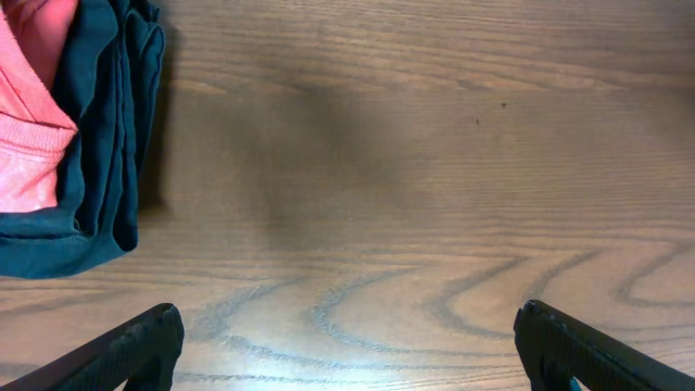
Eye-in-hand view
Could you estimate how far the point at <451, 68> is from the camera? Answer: About 381mm
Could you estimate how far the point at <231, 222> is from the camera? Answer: About 319mm
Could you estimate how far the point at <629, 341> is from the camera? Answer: About 340mm
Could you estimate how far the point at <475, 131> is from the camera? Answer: About 368mm
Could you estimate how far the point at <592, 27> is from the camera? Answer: About 417mm
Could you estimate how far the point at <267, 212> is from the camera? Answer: About 324mm
